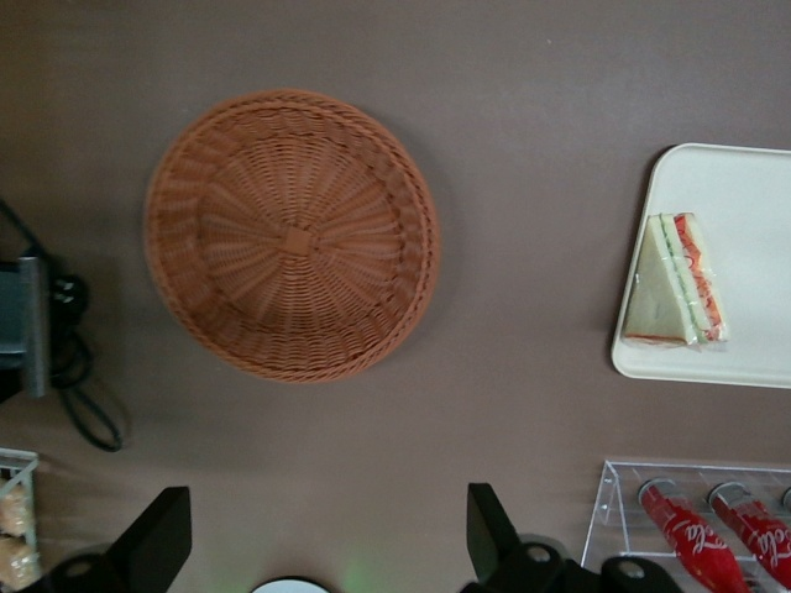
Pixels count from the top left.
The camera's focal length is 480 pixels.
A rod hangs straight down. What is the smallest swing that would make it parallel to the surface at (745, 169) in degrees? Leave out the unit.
89
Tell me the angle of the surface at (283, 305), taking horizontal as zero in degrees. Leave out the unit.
7
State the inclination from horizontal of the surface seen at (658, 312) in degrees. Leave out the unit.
86
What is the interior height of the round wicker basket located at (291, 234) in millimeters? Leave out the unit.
47
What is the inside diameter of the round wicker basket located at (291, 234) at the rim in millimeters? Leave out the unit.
277
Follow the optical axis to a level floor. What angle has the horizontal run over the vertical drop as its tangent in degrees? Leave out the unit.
17
